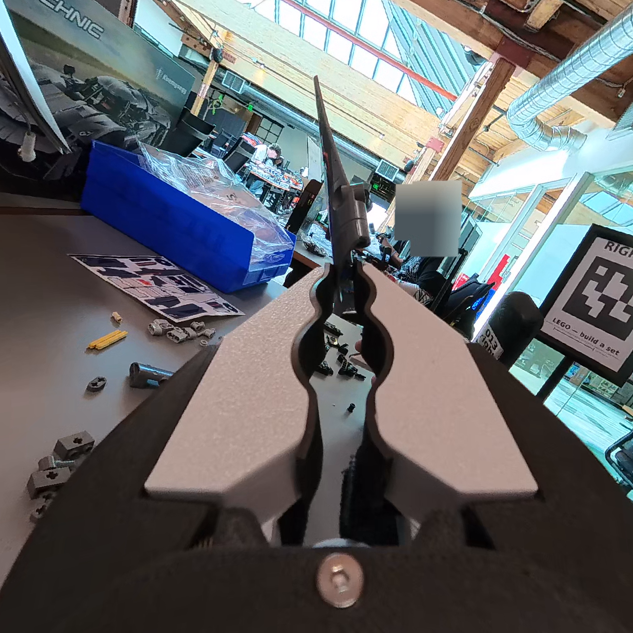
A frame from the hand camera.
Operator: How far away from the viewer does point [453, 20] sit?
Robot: 363.9 centimetres
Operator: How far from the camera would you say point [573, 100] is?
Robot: 366.4 centimetres
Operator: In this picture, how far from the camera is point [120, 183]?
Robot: 58.6 centimetres
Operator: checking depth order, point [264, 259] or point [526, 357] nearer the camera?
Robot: point [264, 259]
